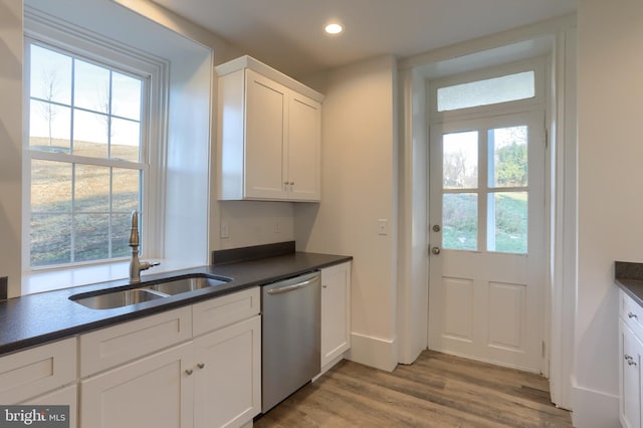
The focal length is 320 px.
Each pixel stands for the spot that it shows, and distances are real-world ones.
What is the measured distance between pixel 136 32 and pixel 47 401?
203 cm

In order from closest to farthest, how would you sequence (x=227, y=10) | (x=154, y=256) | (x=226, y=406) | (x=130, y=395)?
1. (x=130, y=395)
2. (x=226, y=406)
3. (x=227, y=10)
4. (x=154, y=256)

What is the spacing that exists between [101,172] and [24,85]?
0.59m

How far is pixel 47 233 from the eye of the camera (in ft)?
6.17

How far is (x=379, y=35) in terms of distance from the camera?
228 cm

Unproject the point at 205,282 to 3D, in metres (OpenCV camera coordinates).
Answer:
(-0.72, 0.43, 1.97)

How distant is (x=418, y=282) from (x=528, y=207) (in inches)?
41.7

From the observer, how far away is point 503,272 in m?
2.59

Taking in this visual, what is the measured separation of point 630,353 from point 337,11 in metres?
2.47

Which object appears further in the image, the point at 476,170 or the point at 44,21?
the point at 476,170

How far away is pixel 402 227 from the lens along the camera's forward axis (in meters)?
2.64

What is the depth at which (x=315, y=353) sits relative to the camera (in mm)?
2254

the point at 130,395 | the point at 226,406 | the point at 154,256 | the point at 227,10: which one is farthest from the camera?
the point at 154,256

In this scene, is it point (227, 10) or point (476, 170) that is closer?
point (227, 10)

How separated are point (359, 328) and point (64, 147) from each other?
2.46 meters

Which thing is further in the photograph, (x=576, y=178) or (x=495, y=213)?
(x=495, y=213)

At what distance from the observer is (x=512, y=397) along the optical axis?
2.16 metres

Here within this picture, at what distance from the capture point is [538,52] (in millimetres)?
2365

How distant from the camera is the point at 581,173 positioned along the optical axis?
1830mm

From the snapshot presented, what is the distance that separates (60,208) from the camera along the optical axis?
193 cm

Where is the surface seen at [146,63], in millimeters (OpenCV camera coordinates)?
(-1277, -1094, 2305)

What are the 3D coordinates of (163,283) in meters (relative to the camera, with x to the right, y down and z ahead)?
(-0.91, 0.40, 1.83)

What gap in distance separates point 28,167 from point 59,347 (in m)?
1.29
